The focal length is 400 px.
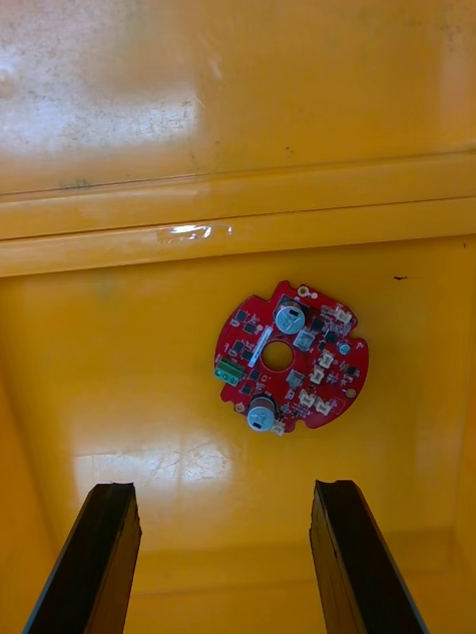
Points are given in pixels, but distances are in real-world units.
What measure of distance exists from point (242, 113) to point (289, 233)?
88 mm

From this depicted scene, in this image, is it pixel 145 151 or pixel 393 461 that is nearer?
pixel 145 151

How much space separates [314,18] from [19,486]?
0.33 metres

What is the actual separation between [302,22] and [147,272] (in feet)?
0.50

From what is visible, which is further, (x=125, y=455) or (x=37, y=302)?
(x=125, y=455)

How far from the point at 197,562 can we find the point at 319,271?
0.785 feet

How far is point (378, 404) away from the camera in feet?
0.86

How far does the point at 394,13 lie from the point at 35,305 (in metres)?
0.25

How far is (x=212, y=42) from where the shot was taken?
195mm

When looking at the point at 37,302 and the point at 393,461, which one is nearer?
the point at 37,302

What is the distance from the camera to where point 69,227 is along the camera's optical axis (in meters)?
0.16

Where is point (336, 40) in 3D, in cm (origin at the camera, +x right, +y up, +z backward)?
(5.0, 14.1, -19.7)

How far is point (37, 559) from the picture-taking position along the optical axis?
0.28m

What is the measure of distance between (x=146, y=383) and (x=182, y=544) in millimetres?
137

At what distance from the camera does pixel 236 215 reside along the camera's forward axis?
0.16 metres

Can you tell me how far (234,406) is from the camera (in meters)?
0.25

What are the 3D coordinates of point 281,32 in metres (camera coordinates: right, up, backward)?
(0.022, 0.144, -0.195)

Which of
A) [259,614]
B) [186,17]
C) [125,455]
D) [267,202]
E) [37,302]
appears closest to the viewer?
[267,202]

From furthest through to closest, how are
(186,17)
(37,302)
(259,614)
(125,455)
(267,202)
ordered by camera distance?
(259,614), (125,455), (37,302), (186,17), (267,202)

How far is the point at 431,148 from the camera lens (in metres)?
0.21

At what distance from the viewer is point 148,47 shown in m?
0.20

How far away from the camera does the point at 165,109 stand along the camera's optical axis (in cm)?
20.4

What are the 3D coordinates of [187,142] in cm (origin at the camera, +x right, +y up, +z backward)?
(-2.7, 9.4, -21.0)
